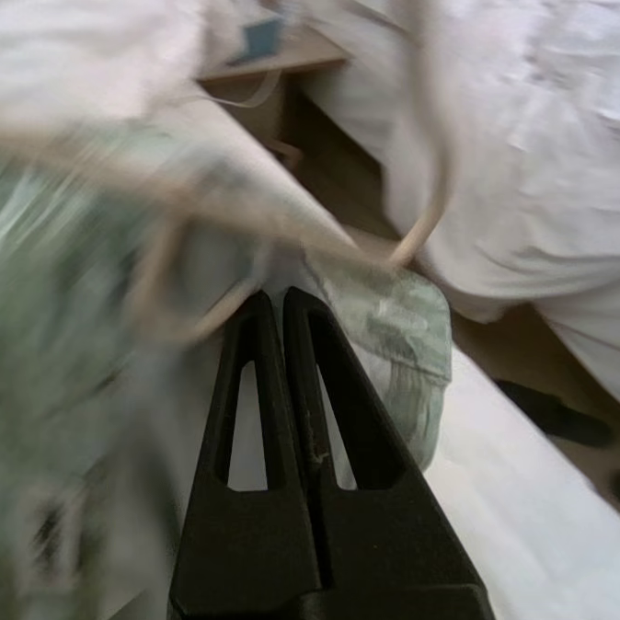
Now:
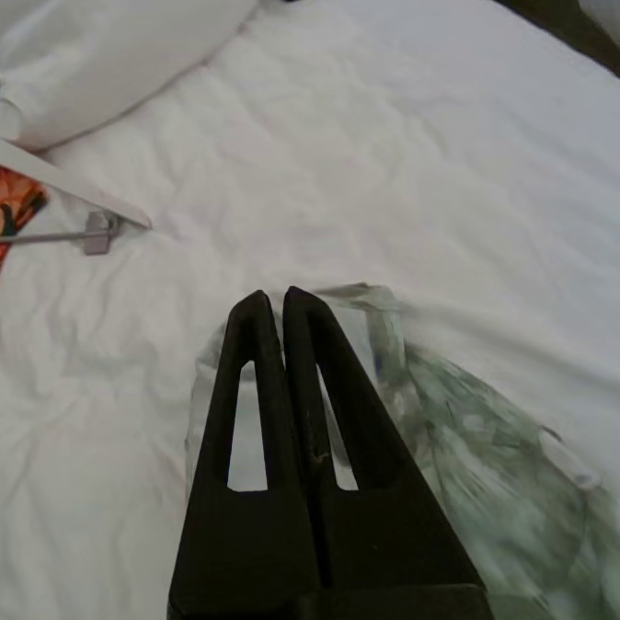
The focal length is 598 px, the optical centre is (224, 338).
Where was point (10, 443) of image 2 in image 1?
out of view
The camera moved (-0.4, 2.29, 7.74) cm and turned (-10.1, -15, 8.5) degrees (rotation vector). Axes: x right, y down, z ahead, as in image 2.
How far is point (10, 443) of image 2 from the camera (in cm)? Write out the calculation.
Same point in image 1: out of view, so can't triangulate
Depth ≈ 54.5 cm
